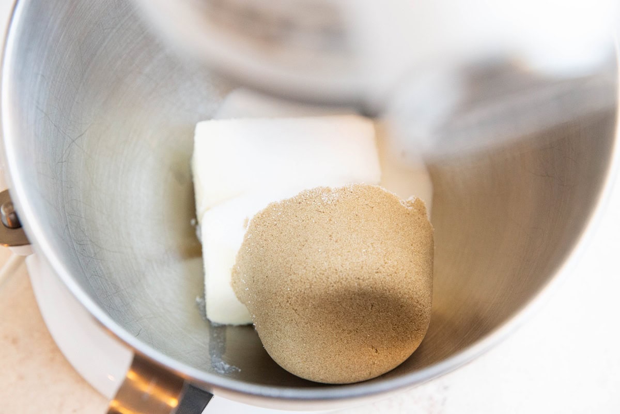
<question>What width must the gripper clear to close on the brown sugar mound seen at column 338, row 281?</question>
<answer>Probably around 7.8 centimetres.</answer>
<question>Which sits in front relative to the camera, the butter block seen at column 264, row 180 or the brown sugar mound seen at column 338, row 281?</question>
<answer>Looks like the brown sugar mound.</answer>
